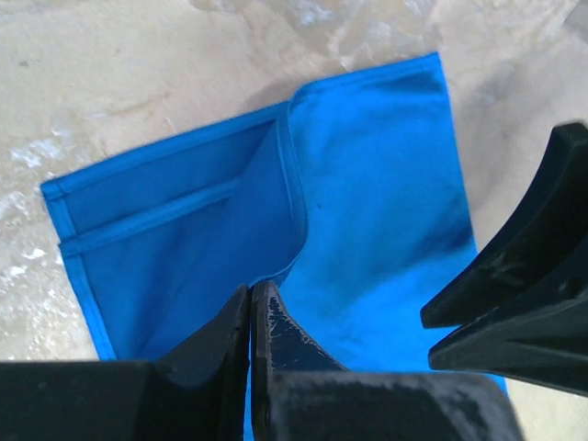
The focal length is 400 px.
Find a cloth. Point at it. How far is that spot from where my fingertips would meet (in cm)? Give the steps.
Where the fingertips would meet: at (258, 291), depth ≈ 14.8 cm
Cloth: at (303, 195), depth ≈ 23.4 cm
Ahead = object depth − fingertip depth = 23.4 − 14.8 = 8.6 cm
Right of the fingertips ≈ 2.2 cm
Down from the fingertips ≈ -4.2 cm
Distance = √(ahead² + right² + down²) = √(8.6² + 2.2² + (-4.2)²) = 9.8 cm
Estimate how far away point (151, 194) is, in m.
0.21
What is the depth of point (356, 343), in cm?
25.6
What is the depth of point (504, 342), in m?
0.18
